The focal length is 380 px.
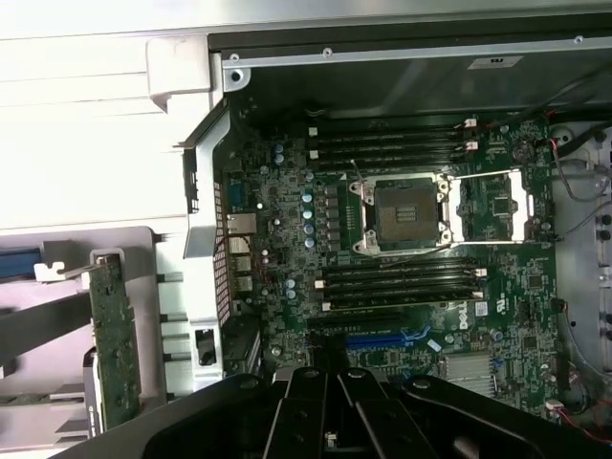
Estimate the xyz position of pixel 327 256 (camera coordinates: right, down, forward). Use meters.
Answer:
(0.021, 0.021, 0.354)

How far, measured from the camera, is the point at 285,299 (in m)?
0.355

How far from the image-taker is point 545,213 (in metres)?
0.358

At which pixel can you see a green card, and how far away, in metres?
(114,335), 0.312 metres

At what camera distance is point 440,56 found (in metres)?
0.204

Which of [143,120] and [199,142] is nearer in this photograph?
[199,142]

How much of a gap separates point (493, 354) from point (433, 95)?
9.74 inches

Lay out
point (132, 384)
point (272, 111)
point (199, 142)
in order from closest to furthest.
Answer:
point (199, 142) → point (272, 111) → point (132, 384)

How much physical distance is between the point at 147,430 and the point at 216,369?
0.433ft

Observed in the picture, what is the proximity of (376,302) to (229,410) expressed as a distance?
0.895 ft

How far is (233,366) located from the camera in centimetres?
24.5

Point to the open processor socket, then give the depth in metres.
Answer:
[402, 213], 0.353 metres

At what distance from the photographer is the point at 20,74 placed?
36.4 cm

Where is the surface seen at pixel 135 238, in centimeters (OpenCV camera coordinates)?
(-16.6, 0.4, 36.6)

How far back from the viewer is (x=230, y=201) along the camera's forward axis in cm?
34.0

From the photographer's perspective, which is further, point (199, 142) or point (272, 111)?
point (272, 111)

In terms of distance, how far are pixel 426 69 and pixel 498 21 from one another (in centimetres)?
5.3

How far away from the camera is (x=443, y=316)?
0.358 m

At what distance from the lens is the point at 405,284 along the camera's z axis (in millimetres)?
354
